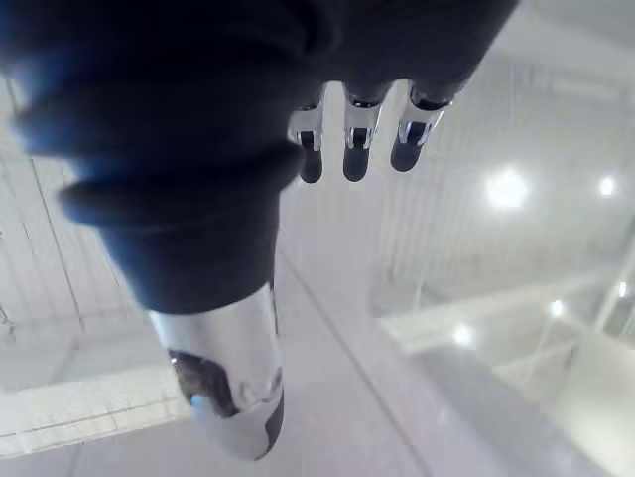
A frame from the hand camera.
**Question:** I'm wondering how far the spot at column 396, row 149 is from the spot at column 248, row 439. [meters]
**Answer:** Approximately 0.145 m

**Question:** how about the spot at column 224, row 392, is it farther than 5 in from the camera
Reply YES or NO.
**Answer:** NO

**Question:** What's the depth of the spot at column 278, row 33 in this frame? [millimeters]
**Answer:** Approximately 41 mm

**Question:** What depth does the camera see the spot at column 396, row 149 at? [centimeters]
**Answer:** Approximately 15.9 cm

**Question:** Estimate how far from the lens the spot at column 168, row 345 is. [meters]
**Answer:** Approximately 0.074 m

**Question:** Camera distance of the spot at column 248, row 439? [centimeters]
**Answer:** Approximately 8.4 cm

